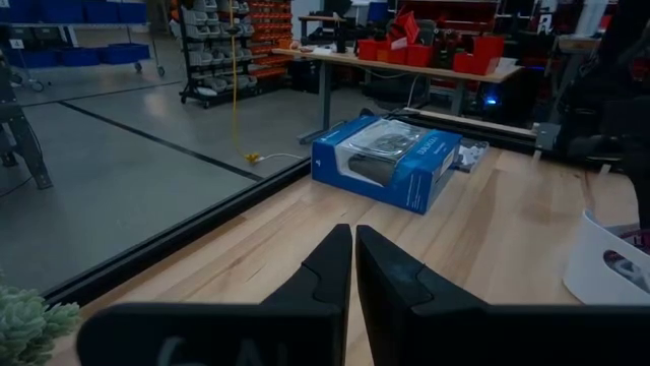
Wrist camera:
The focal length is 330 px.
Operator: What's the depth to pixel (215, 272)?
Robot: I'd estimate 32.9 cm.
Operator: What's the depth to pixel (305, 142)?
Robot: I'd estimate 256.6 cm.
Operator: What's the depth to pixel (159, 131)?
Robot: I'd estimate 271.1 cm.
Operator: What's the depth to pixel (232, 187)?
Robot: I'd estimate 193.7 cm.
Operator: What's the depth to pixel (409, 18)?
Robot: I'd estimate 186.0 cm.
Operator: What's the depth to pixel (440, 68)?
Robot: I'd estimate 182.8 cm.
